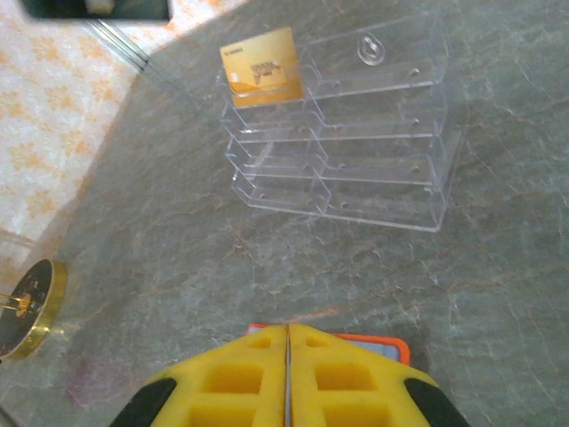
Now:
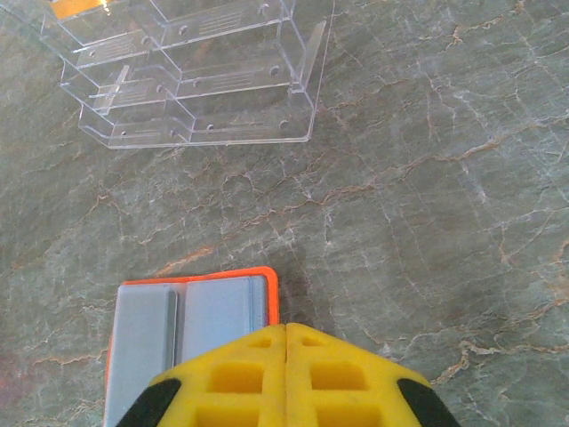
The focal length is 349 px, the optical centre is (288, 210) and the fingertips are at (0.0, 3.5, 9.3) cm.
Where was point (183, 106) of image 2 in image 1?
[324, 184]
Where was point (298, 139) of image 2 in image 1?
[427, 228]
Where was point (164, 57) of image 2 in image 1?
[318, 146]
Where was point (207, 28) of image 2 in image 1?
[360, 130]
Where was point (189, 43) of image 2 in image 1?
[343, 139]
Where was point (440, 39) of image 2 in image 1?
out of view
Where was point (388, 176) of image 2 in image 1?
[517, 277]
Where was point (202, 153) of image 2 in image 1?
[334, 225]
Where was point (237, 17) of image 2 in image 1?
[389, 126]
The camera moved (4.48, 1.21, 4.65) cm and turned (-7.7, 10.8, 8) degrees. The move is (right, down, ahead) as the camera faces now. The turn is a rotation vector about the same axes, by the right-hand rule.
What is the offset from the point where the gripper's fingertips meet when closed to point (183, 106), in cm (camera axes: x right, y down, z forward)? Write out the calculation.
Match in image 1: (324, 184)
Lens distortion: small
With the camera's turn undone = (324, 184) rotated by (7.7, -10.8, -8) degrees = (251, 136)
Shift in x = 251 − 183 = 68 px
Pixels from centre = 251 − 288 = -37 px
Depth = (focal length × move right − pixels from centre × move ahead) ÷ shift = (349 × 4.48 − (-37) × 4.65) ÷ 68 = (1563.52 − (-172.05)) ÷ 68 = 1735.57 ÷ 68 = 25.5 cm
Right of the camera = (x − centre x) × depth ÷ focal length = (183 − 288) × 25.5 ÷ 349 = -7.7 cm
Down from the camera = (y − centre y) × depth ÷ focal length = (106 − 210) × 25.5 ÷ 349 = -7.6 cm
Offset = (right, down, depth) − fingertips = (-7.7, -7.6, 25.5) − (0.0, 3.5, 9.3) = (-7.7, -11.1, 16.2) cm
Between the fingers? no
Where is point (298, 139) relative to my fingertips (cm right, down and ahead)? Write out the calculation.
Match in image 1: (427, 228)
Lens distortion: small
With the camera's turn undone = (427, 228) rotated by (7.7, -10.8, -8) degrees = (354, 167)
Shift in x = 354 − 298 = 56 px
Pixels from centre = 354 − 288 = 66 px
Depth = (focal length × move right − pixels from centre × move ahead) ÷ shift = (349 × 4.48 − 66 × 4.65) ÷ 56 = (1563.52 − 306.9) ÷ 56 = 1256.62 ÷ 56 = 22.4 cm
Right of the camera = (x − centre x) × depth ÷ focal length = (298 − 288) × 22.4 ÷ 349 = 0.6 cm
Down from the camera = (y − centre y) × depth ÷ focal length = (139 − 210) × 22.4 ÷ 349 = -4.6 cm
Offset = (right, down, depth) − fingertips = (0.6, -4.6, 22.4) − (0.0, 3.5, 9.3) = (0.6, -8.1, 13.1) cm
Between the fingers? no
